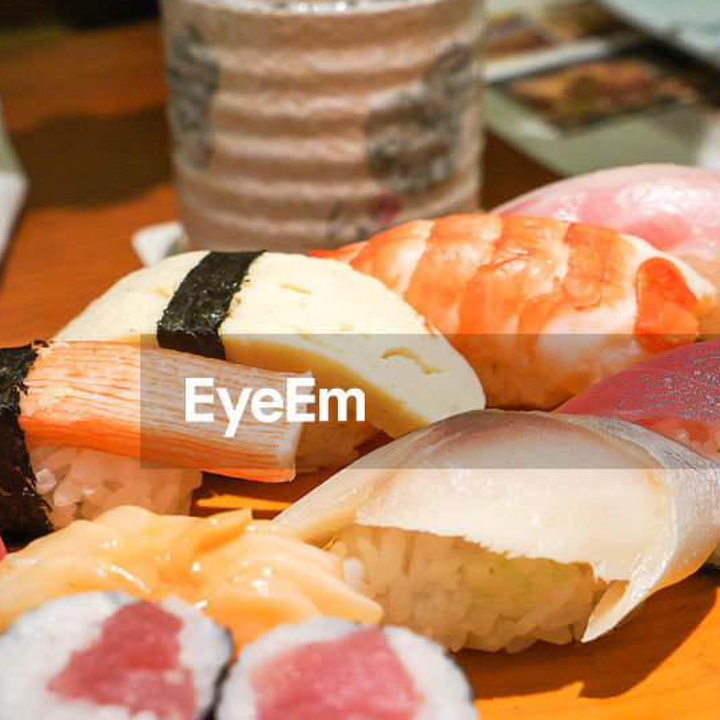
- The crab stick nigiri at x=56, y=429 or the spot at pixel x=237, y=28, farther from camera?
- Looks like the spot at pixel x=237, y=28.
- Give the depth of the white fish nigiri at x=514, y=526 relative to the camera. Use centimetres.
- 24.1 cm or so.
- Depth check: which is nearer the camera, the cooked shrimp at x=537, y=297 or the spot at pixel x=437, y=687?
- The spot at pixel x=437, y=687 is closer to the camera.
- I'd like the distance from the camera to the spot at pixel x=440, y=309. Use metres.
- Estimated at 0.296 m.
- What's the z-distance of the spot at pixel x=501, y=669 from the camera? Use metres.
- 0.248 m from the camera.
